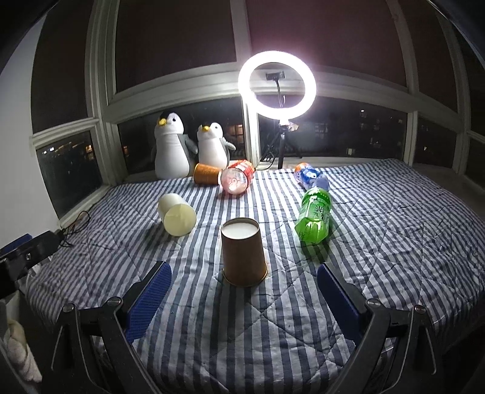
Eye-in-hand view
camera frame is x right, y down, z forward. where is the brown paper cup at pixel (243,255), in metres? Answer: [-0.001, 0.062, 0.244]
